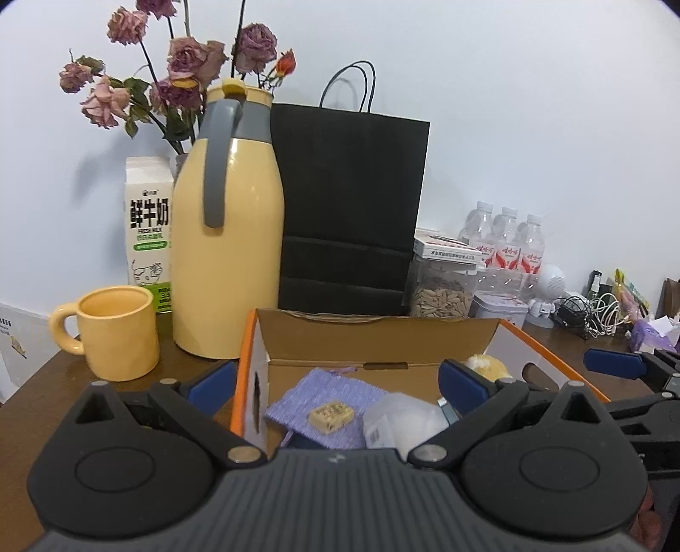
- Depth to the spot at (541, 243), please.
- Approximately 55.6 cm.
- Give me the direct distance from the spot at (482, 41) to the spot at (582, 389).
- Approximately 69.0 cm.
- Is it the spot at (119, 262) or the spot at (582, 389) that's closer to the camera?
- The spot at (582, 389).
- What is the depth value of the spot at (162, 269)?
- Approximately 41.3 cm.
- The spot at (564, 239) is how far from the spot at (162, 269)?
- Approximately 81.5 cm.
- camera to the spot at (482, 41) distance pls
- Approximately 45.8 cm.
- The spot at (564, 239) is how far from the camera?
- Approximately 60.3 cm.
- Can you tell if the spot at (138, 263) is more than 30 cm away from the camera?
- Yep.
